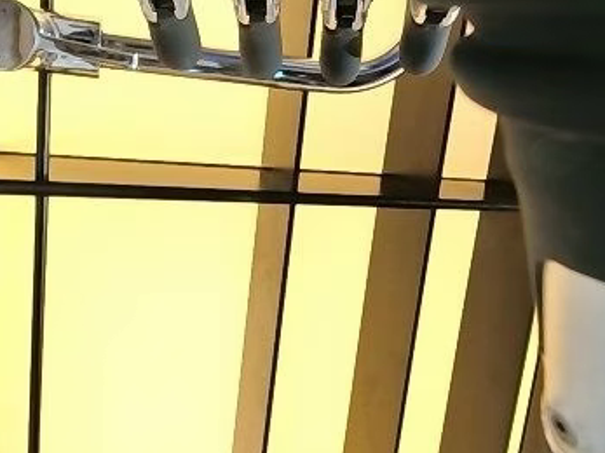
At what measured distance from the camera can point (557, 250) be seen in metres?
0.070

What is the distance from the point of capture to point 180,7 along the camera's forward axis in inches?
6.26

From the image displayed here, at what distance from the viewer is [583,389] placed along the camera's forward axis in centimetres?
7.4

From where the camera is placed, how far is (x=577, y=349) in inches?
2.88

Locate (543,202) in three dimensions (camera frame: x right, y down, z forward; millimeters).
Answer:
(30, -3, 69)

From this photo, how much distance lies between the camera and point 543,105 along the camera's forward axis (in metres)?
0.061

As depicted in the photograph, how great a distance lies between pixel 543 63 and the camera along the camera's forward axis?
0.059m

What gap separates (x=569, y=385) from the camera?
0.076 metres

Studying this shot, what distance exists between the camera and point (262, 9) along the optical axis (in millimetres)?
170

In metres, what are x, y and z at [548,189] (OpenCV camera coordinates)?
(0.030, -0.005, 0.067)

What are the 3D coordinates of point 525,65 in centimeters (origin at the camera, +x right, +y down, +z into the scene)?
(2.5, -1.8, 6.0)

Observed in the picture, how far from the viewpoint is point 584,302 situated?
7.0 centimetres
